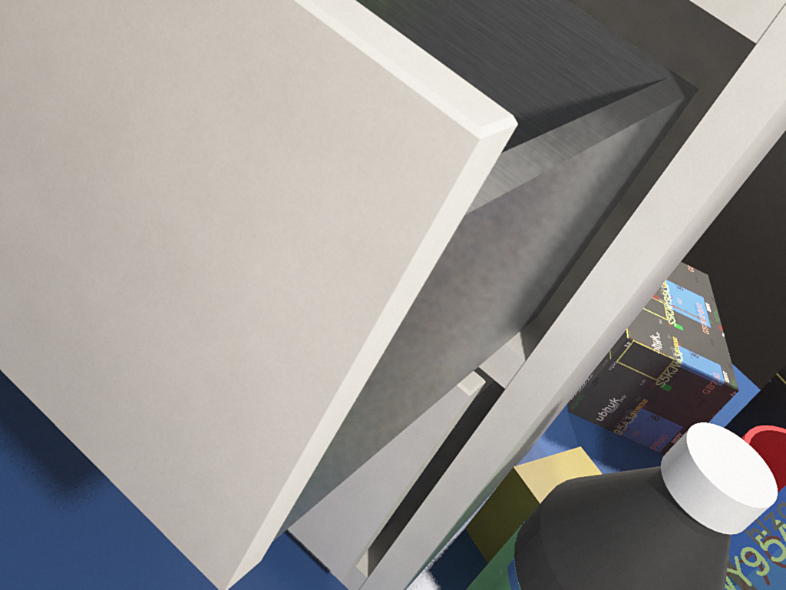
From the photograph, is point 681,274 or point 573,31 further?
point 681,274

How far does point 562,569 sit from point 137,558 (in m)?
0.172

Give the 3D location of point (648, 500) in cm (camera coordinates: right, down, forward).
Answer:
(7.6, 6.1, 26.2)

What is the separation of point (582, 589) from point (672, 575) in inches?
1.04

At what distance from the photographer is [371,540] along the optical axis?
0.349 metres

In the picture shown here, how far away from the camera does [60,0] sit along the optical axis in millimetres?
151

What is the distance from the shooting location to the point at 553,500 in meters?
0.287

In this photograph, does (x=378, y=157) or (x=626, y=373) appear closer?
(x=378, y=157)

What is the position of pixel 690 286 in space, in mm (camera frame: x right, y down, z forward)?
(195, -6, 581)

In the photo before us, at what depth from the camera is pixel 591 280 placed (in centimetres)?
27.0

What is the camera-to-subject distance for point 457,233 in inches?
5.88

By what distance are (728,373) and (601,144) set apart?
359 millimetres

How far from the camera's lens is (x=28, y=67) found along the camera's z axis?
0.162 meters

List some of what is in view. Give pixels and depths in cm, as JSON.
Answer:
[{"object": "box", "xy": [663, 368], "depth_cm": 50.7}]

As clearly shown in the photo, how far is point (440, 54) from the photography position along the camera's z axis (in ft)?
0.968

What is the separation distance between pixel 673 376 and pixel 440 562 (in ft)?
0.617

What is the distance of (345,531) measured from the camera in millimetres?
349

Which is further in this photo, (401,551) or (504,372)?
(401,551)
